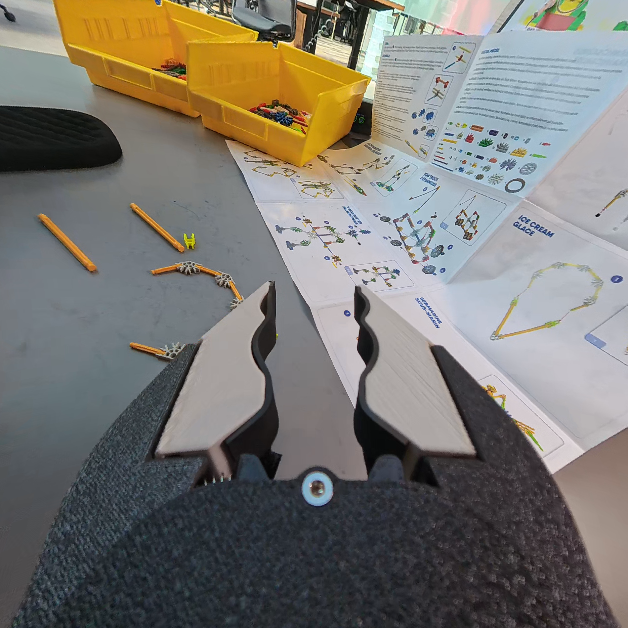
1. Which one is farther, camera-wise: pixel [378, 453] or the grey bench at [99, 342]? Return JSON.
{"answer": "grey bench at [99, 342]"}
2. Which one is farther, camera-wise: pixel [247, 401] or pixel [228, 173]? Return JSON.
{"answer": "pixel [228, 173]"}
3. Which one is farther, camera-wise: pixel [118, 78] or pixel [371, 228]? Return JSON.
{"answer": "pixel [118, 78]"}
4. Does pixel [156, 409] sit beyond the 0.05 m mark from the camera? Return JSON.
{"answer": true}
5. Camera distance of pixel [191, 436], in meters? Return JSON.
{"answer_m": 0.065}
